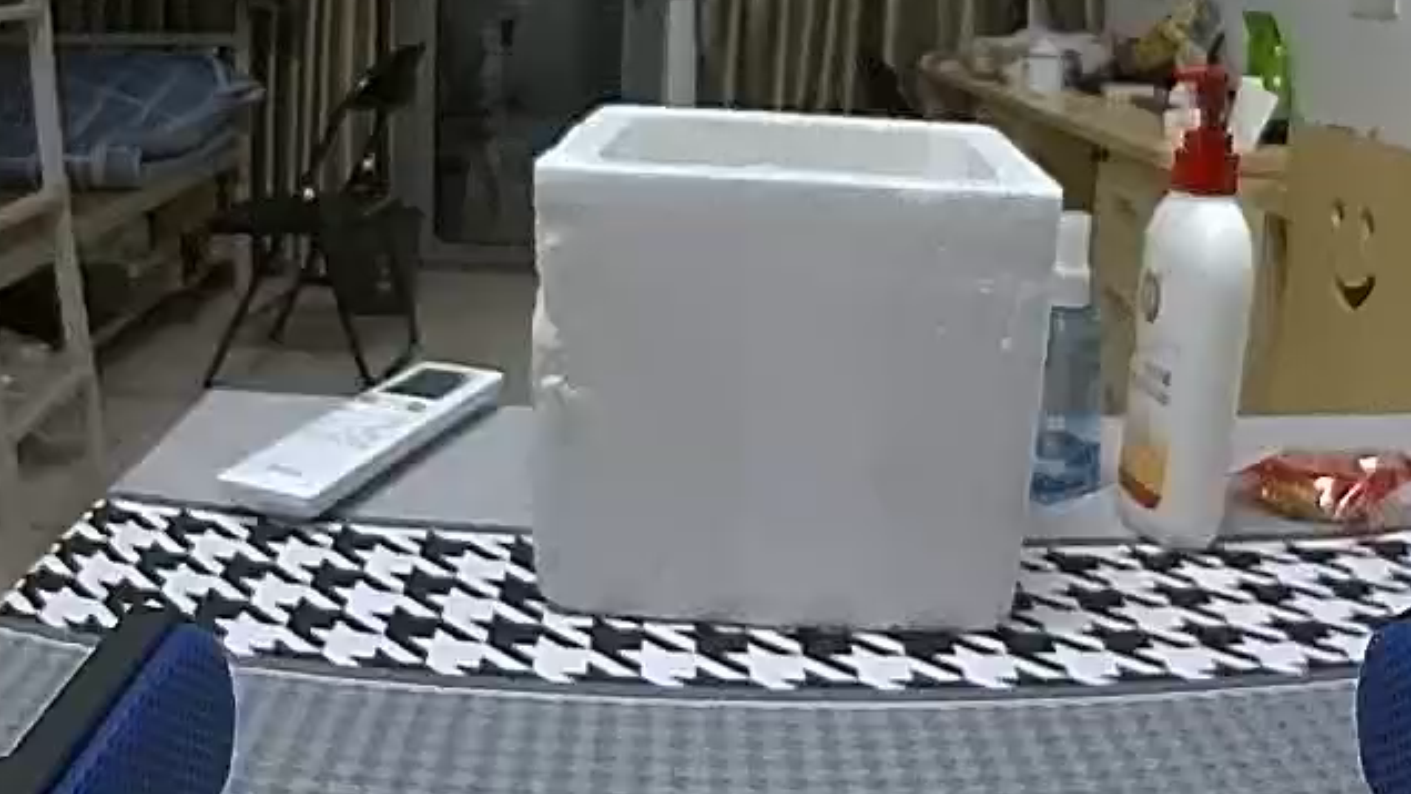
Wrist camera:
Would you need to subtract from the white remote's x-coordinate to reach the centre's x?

no

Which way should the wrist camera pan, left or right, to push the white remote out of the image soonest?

right

